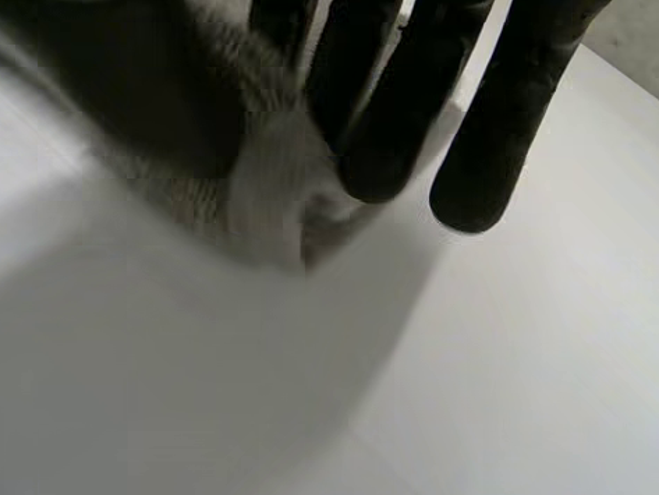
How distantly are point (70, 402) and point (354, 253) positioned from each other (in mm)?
86

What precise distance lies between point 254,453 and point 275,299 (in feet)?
0.124

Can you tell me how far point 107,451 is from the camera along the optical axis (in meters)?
0.098

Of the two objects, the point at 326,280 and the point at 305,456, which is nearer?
the point at 305,456

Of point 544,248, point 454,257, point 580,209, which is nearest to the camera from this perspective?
point 454,257

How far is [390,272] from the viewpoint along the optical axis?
16.4cm

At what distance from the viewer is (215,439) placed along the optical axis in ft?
0.359

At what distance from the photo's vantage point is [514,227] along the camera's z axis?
21.8cm

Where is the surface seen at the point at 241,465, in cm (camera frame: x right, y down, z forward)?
(-1.7, 4.3, 11.0)

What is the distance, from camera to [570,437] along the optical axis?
16.1cm

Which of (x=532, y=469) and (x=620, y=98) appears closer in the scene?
(x=532, y=469)

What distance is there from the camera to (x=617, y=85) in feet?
1.591

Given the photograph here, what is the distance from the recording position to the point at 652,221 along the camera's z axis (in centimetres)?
29.6

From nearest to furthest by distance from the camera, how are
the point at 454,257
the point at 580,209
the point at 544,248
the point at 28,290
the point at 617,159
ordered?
the point at 28,290, the point at 454,257, the point at 544,248, the point at 580,209, the point at 617,159

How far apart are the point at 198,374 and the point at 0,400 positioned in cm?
3.7

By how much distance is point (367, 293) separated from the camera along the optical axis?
6.06 inches

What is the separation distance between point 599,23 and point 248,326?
547 mm

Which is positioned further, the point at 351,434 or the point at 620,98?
the point at 620,98

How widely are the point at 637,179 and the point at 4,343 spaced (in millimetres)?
337

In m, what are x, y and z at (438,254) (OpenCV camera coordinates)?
(0.035, 0.002, 0.181)

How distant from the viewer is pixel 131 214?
0.424 feet

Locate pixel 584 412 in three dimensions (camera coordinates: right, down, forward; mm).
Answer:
(76, 49, 169)

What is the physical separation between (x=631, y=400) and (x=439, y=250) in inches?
3.07
